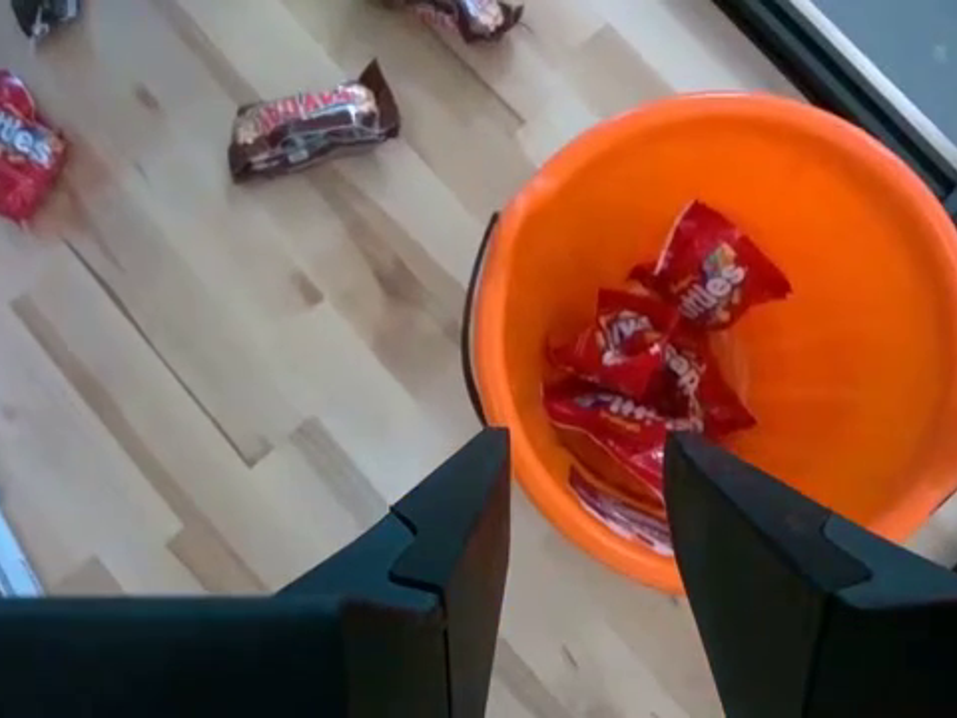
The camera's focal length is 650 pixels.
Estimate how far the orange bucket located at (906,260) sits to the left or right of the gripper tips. right 4.6 inches
